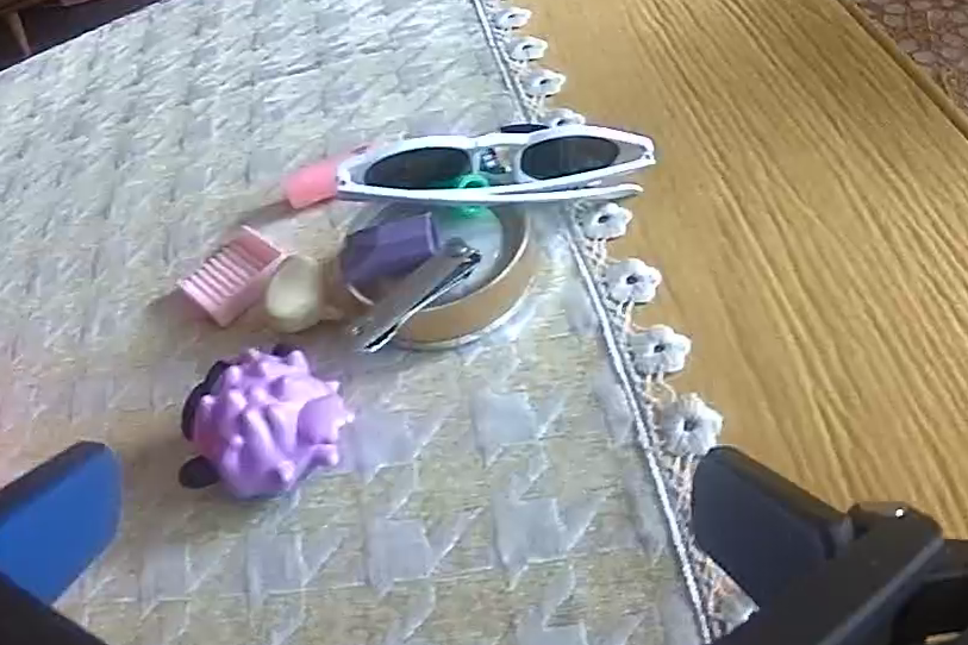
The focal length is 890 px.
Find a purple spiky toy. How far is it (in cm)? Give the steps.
Pixel: (269, 420)
Endpoints: (199, 456), (334, 383)
Span in pixels = √((334 - 199)² + (456 - 383)²) = 153 px
Actual span ≈ 5.2 cm
Distance from the camera = focal length · actual span / span in pixels = 890 · 5.2 / 153 = 30.2 cm
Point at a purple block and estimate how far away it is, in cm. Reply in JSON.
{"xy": [391, 248], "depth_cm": 32.6}
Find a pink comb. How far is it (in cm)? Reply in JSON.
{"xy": [230, 275], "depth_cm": 39.2}
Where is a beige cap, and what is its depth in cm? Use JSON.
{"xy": [299, 295], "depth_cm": 34.5}
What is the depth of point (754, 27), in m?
0.416
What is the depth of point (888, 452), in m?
0.246
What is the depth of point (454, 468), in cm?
29.3
